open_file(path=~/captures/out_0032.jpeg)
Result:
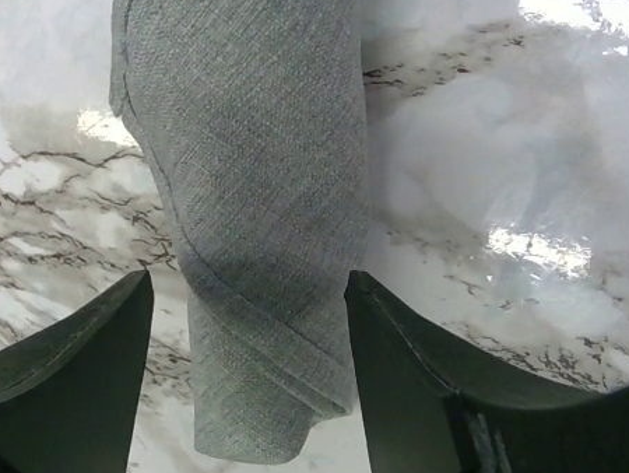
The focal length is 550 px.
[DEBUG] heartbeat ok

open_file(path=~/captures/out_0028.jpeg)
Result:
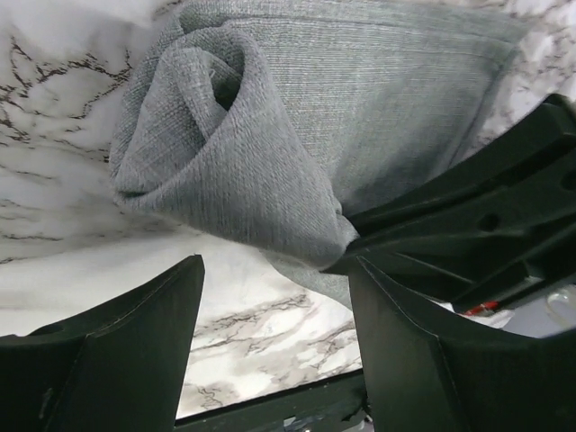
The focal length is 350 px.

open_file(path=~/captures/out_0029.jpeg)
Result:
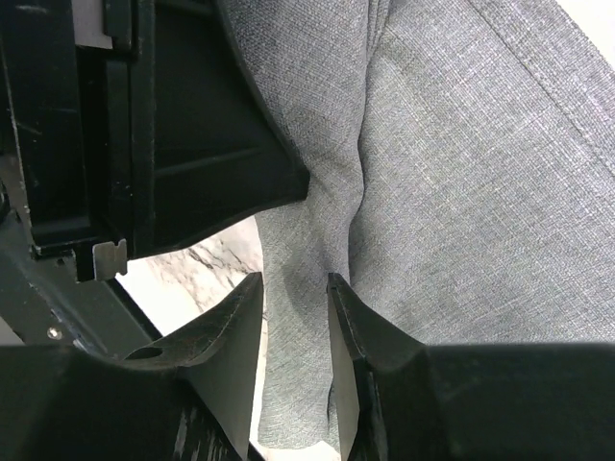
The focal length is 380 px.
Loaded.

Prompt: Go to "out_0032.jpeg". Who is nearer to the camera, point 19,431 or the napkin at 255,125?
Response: point 19,431

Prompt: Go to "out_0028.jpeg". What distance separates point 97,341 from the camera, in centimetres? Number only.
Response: 6.9

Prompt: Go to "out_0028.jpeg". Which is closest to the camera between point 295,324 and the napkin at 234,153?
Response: napkin at 234,153

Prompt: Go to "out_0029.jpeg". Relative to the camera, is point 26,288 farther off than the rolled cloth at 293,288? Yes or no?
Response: yes

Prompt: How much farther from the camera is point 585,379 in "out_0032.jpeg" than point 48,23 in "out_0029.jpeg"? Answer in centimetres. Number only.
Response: 12.4

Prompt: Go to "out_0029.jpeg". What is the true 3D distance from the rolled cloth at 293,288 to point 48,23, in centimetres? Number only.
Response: 13.9

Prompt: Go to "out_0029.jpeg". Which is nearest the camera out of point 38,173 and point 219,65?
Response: point 38,173

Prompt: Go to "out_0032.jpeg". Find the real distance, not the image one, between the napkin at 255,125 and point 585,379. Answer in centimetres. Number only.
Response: 13.4

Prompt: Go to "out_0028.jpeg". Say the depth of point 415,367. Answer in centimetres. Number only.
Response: 7.2

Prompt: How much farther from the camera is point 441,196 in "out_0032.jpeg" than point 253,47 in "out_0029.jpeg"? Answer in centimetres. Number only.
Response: 4.0

